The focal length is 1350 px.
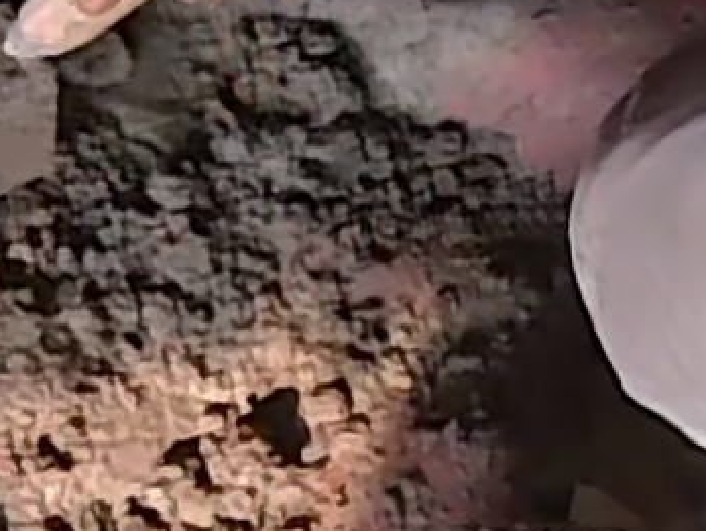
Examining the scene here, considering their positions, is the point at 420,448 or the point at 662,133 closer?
the point at 662,133

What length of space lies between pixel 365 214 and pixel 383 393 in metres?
0.10

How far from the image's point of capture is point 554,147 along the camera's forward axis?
0.76 metres

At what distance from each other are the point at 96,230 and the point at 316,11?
177mm

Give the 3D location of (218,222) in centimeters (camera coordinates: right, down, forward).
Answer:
(-7.0, -2.2, 70.1)

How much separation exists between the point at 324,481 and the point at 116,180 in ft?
0.63

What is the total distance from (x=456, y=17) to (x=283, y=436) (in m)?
0.25

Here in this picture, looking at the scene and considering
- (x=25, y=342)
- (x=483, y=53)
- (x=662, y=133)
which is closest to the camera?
(x=662, y=133)

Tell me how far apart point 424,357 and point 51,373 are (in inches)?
7.64

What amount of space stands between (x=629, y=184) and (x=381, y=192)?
0.35m

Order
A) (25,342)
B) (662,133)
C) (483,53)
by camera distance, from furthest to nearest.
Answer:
(483,53), (25,342), (662,133)

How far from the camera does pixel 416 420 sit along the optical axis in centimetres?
70.6

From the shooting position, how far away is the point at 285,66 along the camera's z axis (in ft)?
2.40

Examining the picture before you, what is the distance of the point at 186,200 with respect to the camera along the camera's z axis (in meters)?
0.69

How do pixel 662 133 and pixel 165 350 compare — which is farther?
pixel 165 350

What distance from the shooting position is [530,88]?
75.3 cm

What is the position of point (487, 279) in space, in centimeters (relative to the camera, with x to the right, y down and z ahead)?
(7.4, 0.8, 73.9)

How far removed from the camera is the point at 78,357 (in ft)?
2.21

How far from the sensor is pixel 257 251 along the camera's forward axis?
27.85 inches

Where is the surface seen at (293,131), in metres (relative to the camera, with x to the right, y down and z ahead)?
(-0.031, -0.071, 0.711)

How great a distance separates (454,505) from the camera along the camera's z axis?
0.69m

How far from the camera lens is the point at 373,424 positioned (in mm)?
705
